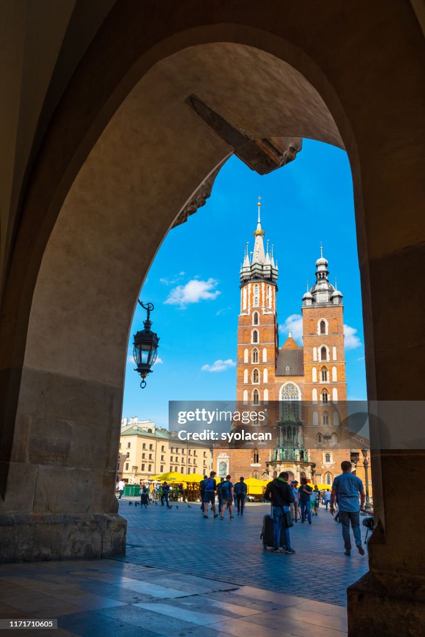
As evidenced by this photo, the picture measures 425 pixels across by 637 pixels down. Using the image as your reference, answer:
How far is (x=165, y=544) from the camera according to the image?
7789 millimetres

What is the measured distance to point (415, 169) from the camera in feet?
8.83

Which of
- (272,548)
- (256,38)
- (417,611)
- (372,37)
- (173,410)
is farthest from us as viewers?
(173,410)

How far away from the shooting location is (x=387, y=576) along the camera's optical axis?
2336 millimetres

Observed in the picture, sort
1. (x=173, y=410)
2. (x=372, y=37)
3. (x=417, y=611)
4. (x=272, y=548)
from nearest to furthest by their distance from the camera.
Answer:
(x=417, y=611), (x=372, y=37), (x=272, y=548), (x=173, y=410)

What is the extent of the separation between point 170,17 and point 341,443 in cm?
7263

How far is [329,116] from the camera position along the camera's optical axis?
4.49 metres

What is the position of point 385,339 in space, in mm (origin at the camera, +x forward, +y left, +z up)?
(2578, -879, -109)

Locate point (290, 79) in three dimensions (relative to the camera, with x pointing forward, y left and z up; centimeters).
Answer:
(434, -67, 205)

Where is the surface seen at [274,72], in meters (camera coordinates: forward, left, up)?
(4.43, -0.54, 2.15)

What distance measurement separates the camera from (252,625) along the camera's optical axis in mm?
3164

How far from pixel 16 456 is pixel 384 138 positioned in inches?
188

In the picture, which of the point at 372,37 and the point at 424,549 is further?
the point at 372,37

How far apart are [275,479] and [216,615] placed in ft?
18.2

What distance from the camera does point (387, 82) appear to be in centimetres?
289

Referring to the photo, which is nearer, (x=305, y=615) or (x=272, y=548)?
(x=305, y=615)

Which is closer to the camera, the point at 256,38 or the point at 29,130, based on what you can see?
the point at 256,38

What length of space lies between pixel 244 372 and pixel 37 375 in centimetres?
7395

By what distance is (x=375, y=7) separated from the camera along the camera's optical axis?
300 centimetres

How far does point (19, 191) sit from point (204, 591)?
505 centimetres

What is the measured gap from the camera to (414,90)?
2.77 m

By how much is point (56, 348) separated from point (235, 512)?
18.0 meters

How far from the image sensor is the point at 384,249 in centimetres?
272
